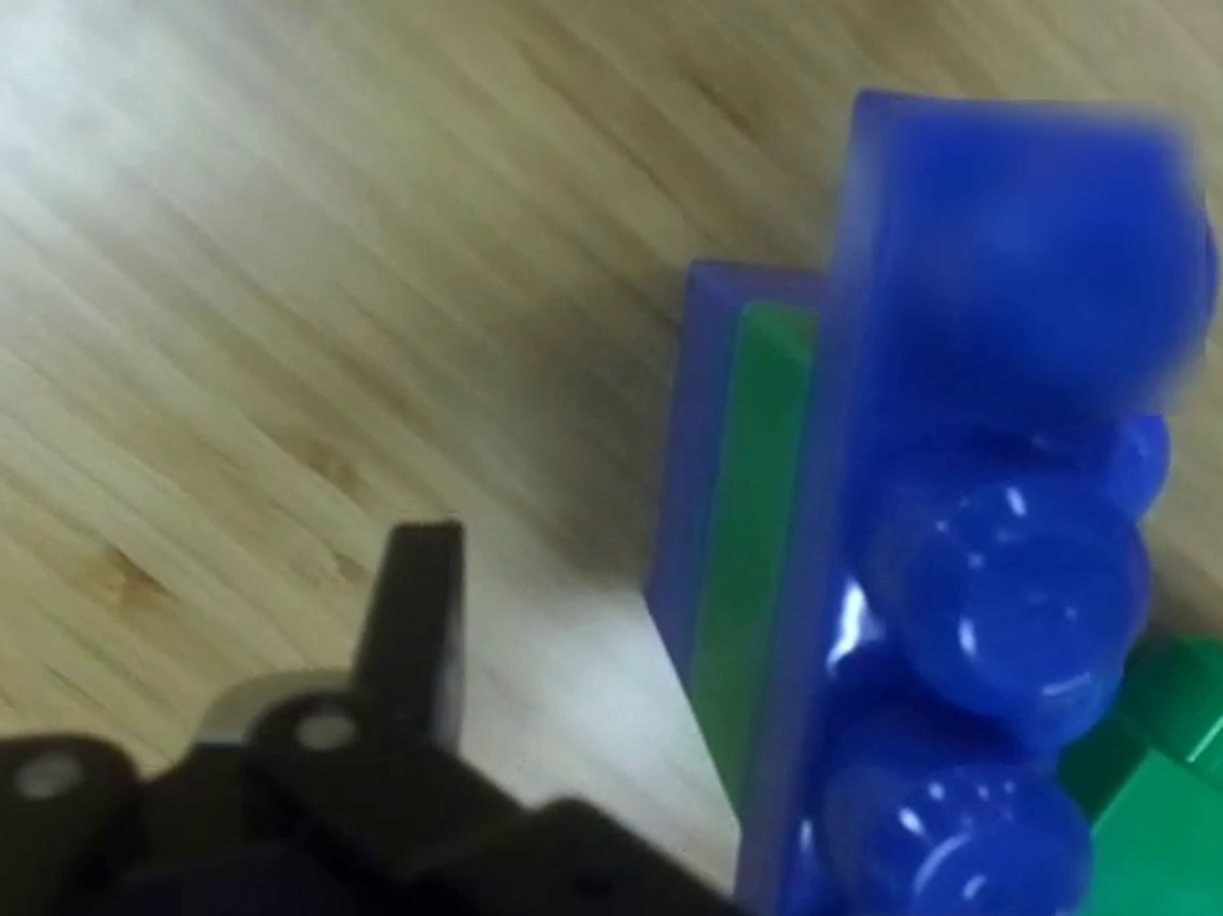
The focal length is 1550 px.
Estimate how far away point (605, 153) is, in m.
0.25
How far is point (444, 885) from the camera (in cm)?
9.1
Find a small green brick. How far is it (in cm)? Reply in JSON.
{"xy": [770, 365], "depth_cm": 19.8}
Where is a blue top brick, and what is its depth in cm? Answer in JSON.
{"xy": [1024, 249], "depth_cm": 14.3}
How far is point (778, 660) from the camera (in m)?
0.17
